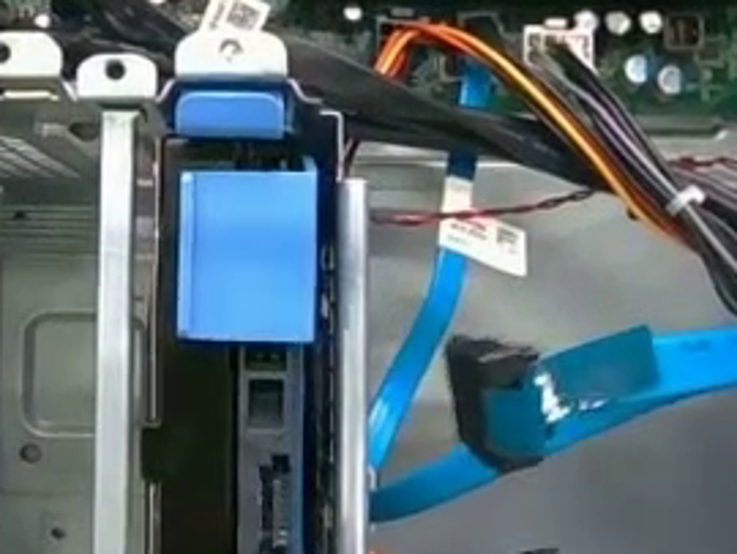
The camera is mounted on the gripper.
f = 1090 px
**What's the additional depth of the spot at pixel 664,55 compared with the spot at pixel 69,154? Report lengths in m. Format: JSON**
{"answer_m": 0.071}

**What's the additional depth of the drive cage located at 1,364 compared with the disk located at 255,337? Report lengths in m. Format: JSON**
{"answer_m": 0.148}

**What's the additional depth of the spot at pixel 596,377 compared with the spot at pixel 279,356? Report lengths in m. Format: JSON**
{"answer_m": 0.035}

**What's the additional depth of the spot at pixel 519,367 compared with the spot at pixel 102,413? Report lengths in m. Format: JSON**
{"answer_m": 0.041}

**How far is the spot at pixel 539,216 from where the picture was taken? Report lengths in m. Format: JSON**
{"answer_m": 0.335}

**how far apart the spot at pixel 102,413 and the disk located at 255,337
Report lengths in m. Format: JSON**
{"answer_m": 0.027}

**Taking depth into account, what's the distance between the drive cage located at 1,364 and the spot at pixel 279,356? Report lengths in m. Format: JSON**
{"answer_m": 0.171}

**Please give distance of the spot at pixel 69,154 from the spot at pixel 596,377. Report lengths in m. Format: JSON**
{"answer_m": 0.127}

